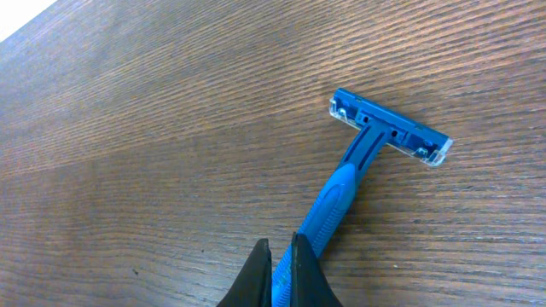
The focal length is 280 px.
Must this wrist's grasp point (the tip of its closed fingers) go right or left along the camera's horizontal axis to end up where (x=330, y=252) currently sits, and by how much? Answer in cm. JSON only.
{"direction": "right", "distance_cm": 2.4}

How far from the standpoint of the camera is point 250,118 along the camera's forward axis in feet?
0.430

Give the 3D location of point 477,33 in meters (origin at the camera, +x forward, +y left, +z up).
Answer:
(0.092, -0.069, 0.040)

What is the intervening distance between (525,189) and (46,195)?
28.5 cm

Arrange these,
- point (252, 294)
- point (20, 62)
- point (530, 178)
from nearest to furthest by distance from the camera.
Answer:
point (252, 294) → point (530, 178) → point (20, 62)

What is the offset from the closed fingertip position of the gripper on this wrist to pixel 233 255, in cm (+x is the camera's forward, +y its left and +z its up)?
(3.4, 1.7, -1.3)

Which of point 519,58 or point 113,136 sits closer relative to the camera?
point 519,58

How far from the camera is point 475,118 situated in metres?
0.090

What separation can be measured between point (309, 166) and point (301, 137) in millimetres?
13

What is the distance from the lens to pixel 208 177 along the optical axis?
140 millimetres

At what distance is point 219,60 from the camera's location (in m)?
0.143

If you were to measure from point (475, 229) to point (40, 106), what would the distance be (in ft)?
0.990

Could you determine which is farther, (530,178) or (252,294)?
(530,178)

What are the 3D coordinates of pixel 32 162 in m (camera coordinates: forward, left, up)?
(0.228, 0.198, -0.008)

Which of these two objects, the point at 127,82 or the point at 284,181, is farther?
the point at 127,82

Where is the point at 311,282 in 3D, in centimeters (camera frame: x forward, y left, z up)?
(6.4, -1.0, -3.0)

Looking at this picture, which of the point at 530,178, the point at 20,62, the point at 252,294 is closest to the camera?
the point at 252,294

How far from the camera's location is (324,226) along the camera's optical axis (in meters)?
0.090

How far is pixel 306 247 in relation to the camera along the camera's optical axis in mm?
83

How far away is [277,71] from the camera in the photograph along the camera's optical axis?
0.126m

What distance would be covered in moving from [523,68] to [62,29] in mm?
294

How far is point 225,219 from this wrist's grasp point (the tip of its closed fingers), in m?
0.044

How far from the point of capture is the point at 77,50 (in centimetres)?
21.0

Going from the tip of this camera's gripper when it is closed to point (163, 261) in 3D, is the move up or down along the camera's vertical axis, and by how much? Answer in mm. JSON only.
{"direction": "down", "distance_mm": 24}

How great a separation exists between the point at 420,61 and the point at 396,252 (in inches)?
2.72

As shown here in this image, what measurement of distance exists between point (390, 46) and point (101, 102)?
0.182m

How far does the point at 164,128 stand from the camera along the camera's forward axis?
15.8 cm
